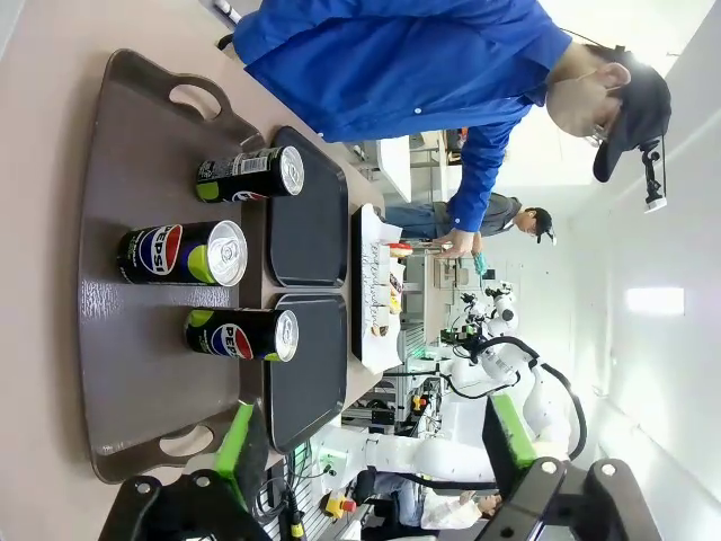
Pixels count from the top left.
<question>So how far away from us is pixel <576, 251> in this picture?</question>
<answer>4759 millimetres</answer>
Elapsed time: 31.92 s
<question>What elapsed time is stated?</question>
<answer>The stated elapsed time is 31.92 s.</answer>
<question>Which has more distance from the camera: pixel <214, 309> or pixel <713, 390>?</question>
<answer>pixel <713, 390></answer>
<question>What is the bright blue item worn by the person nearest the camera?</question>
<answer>It is a long-sleeved shirt.</answer>
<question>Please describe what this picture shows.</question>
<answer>A sideways view from a gripper shows a table with cans and trays, a person in a blue shirt reaching towards items on a paper-lined tray, and robotic arms and other people in the background of a bright white room.</answer>
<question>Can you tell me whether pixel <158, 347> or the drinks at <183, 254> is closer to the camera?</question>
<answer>the drinks at <183, 254></answer>
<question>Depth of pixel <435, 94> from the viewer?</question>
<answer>641 millimetres</answer>
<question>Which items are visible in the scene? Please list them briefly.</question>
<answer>Cans, trays, a table, people, caps, robotic arms, a ceiling light</answer>
